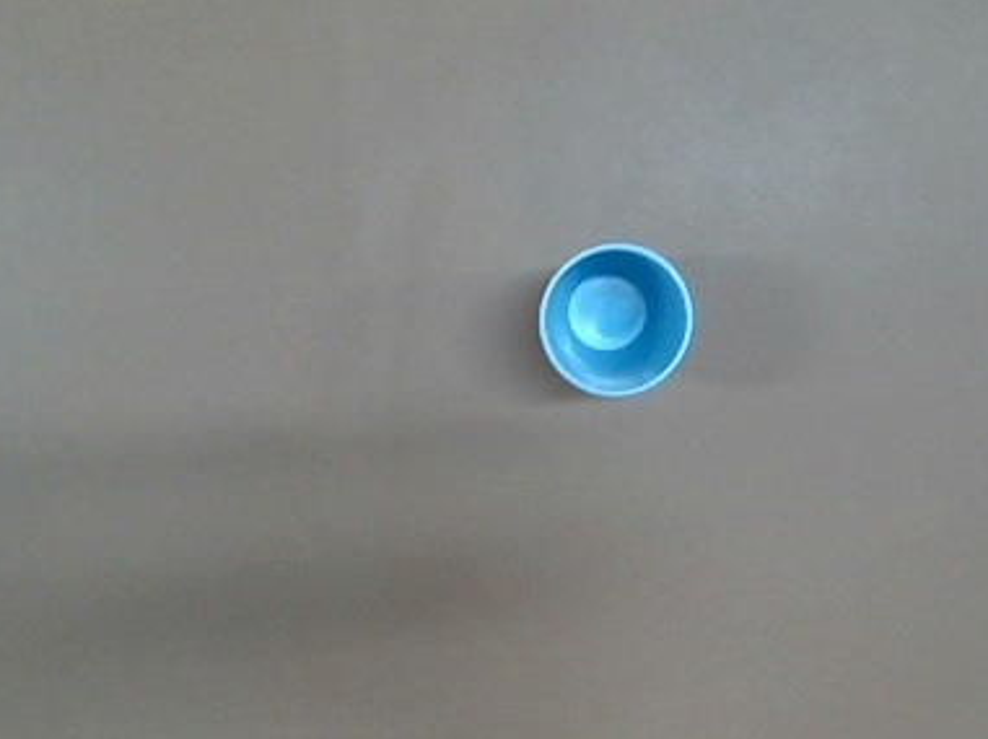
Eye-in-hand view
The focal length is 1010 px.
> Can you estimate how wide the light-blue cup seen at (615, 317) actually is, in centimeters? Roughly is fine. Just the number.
8
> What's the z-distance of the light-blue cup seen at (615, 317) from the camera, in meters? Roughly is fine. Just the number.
0.58
